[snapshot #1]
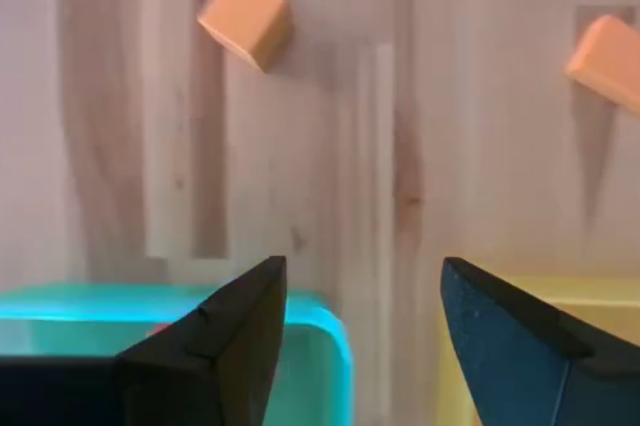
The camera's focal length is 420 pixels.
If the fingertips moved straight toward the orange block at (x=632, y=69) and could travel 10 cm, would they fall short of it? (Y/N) Y.
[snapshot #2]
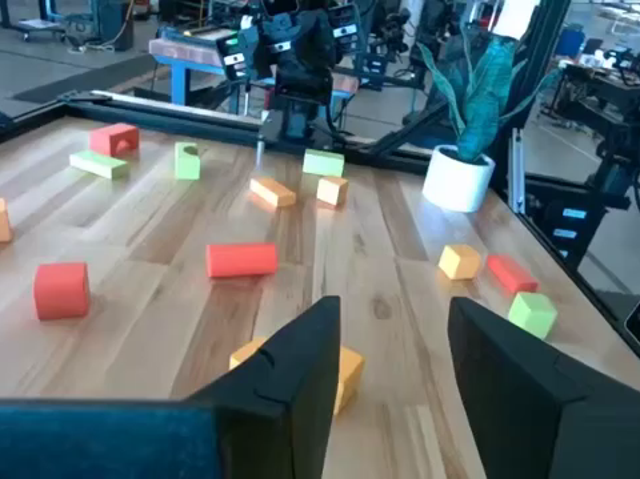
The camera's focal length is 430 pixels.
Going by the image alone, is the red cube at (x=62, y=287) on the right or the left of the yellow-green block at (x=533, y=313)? Left.
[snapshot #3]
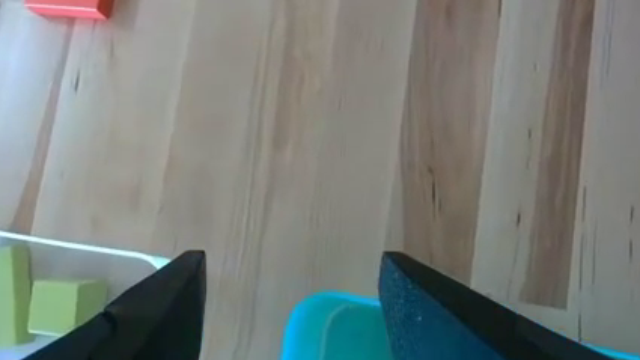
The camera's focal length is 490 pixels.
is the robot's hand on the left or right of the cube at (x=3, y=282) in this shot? Right.
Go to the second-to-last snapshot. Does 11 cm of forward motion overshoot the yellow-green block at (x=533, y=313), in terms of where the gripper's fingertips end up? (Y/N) N.
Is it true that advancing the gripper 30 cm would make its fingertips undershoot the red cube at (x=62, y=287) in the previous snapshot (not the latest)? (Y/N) N.
